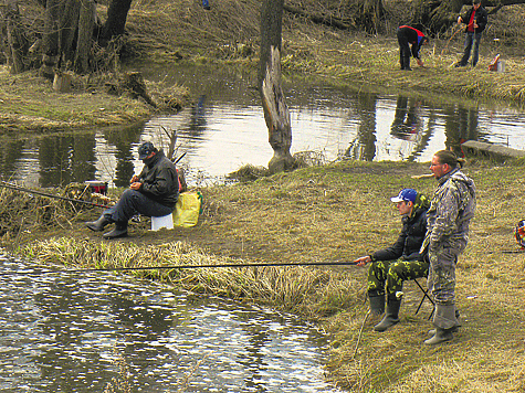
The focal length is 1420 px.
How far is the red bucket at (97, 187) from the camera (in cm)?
1964.1
